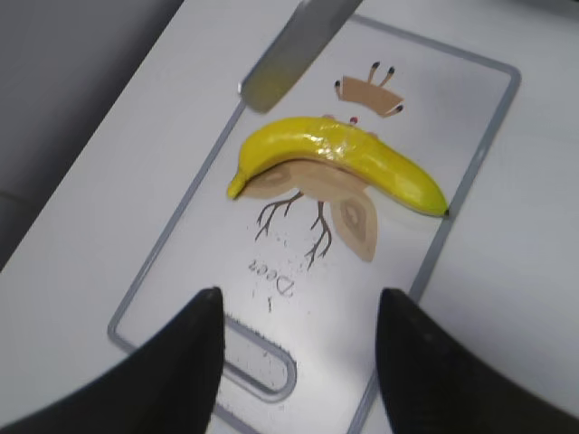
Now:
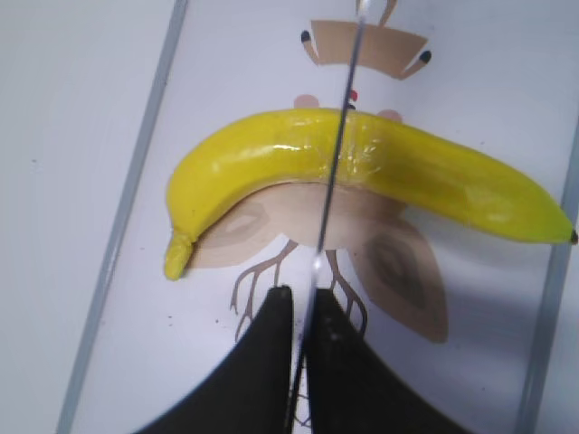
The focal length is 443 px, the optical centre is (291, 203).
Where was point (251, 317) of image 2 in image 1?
[267, 230]
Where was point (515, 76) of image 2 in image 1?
[444, 129]
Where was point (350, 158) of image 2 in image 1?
[343, 149]
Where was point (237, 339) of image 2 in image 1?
[256, 241]
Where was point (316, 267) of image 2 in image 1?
[310, 209]
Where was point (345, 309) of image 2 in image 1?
[320, 235]
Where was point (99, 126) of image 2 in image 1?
[209, 107]
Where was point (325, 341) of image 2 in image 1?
on the gripper
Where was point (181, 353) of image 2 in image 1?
[222, 241]
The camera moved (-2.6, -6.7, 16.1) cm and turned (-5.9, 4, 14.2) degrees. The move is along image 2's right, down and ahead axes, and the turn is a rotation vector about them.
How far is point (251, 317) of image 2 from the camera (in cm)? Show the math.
In image 1: (267, 230)
Lens distortion: small
Corrected for the turn = (267, 230) rotated by (5.9, -4, -14.2) degrees = (238, 194)
Disparity in y = 194 - 317 = -123 px
Pixels from centre = 194 - 203 = -9 px
Depth = (focal length × move down - pixels from centre × move ahead) / disparity = (443 × (-6.7) - (-9) × 16.1) / (-123) = (-2968.1 - (-144.9)) / (-123) = -2823.2 / (-123) = 23.0 cm
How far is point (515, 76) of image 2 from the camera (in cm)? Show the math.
In image 1: (444, 129)
Lens distortion: small
Corrected for the turn = (444, 129) rotated by (5.9, -4, -14.2) degrees = (386, 51)
Disparity in x = 386 - 515 = -129 px
Pixels from centre = 386 - 291 = 95 px
Depth = (focal length × move right - pixels from centre × move ahead) / disparity = (443 × (-2.6) - 95 × 16.1) / (-129) = (-1151.8 - 1529.5) / (-129) = -2681.3 / (-129) = 20.8 cm
